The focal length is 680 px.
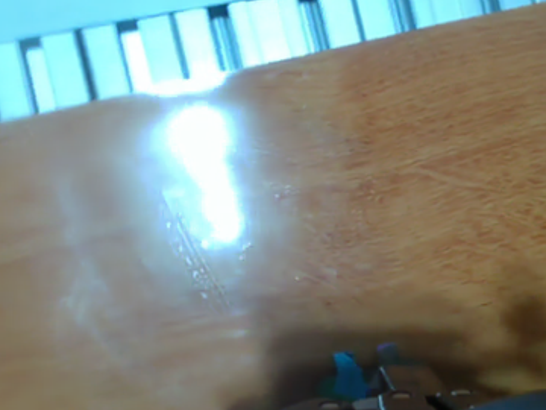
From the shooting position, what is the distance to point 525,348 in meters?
0.333

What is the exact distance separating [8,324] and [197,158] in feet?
0.386

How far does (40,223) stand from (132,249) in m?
0.045

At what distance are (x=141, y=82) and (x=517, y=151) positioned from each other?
19.0cm

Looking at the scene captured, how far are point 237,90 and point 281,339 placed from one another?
0.404 feet

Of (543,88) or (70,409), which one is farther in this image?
(543,88)

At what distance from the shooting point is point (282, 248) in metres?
0.333

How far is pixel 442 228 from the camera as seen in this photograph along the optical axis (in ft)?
1.106

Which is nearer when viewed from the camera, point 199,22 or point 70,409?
point 70,409

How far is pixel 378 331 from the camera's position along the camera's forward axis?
331 mm

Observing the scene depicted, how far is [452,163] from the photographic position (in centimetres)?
34.1

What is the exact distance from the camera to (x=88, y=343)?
32.4 cm

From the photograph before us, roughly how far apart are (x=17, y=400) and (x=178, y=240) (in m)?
0.104

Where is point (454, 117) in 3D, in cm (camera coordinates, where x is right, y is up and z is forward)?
(9.1, 4.4, 34.3)

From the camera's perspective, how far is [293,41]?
345mm

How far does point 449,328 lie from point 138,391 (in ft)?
0.501

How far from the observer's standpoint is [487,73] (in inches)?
13.61

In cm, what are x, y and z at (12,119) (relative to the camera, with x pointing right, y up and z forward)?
(-12.4, 4.1, 33.2)

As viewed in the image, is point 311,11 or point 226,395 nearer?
point 226,395

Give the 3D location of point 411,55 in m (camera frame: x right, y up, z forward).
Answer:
(0.069, 0.075, 0.344)

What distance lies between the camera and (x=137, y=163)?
33.3 centimetres
